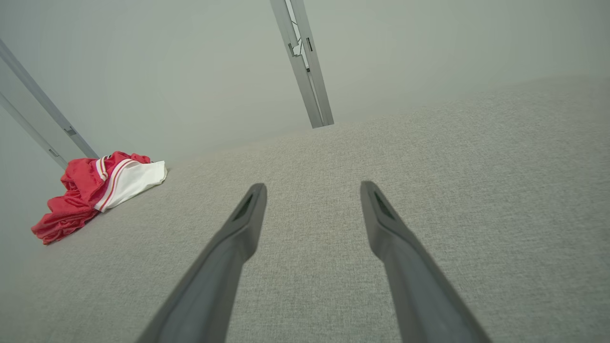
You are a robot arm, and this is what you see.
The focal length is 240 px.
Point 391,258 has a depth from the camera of 0.08 m.
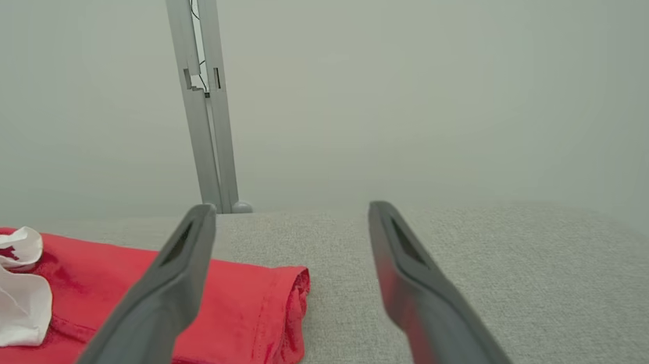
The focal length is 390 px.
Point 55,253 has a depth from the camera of 0.27 m.
